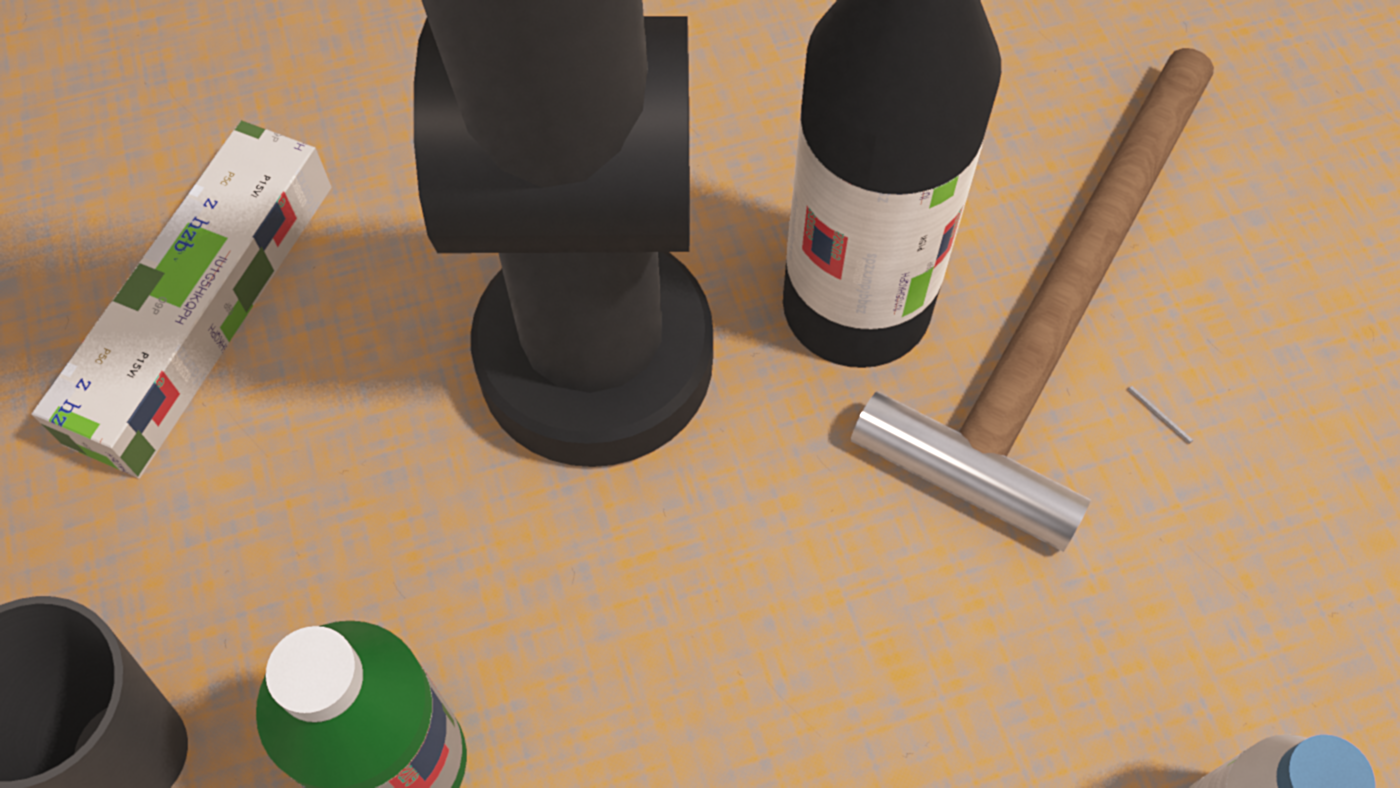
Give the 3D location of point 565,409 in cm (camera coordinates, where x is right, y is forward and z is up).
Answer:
(-6.2, 65.0, -0.7)

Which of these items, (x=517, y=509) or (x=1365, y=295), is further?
(x=1365, y=295)

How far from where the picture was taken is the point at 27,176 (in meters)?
0.75

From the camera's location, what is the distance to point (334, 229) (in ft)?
2.41

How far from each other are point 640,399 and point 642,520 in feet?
0.19

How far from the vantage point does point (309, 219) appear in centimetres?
73.7

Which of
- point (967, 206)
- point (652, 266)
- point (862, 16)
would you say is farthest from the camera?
point (967, 206)

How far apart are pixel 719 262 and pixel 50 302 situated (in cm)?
34.1

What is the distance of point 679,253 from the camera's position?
0.73 m

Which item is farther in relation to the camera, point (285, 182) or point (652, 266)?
point (285, 182)

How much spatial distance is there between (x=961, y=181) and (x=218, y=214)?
1.196ft

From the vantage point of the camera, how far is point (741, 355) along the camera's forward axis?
2.303 feet

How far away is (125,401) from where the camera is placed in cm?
65.1

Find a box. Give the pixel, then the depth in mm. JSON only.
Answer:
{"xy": [185, 300], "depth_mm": 675}

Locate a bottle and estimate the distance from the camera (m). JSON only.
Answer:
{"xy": [356, 712], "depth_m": 0.496}

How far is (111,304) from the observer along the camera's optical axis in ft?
2.21

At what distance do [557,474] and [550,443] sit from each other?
25 mm

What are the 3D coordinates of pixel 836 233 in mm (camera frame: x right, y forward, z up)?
(58, 602, 68)

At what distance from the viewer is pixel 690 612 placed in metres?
0.64
